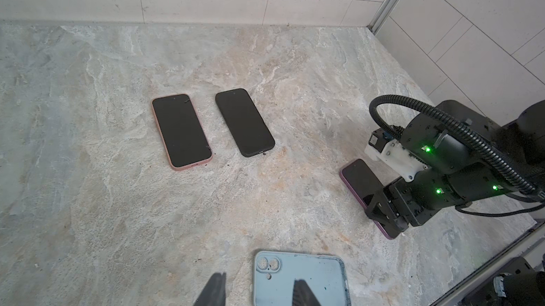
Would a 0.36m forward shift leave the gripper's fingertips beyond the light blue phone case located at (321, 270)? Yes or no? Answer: Yes.
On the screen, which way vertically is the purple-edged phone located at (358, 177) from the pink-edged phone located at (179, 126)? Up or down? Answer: Down.
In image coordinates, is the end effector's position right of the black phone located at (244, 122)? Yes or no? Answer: Yes.
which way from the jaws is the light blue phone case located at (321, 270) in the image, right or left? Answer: Right.
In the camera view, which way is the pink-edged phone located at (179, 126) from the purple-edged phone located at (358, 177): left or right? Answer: Left.
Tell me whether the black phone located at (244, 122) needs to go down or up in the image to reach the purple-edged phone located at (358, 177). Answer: Down.
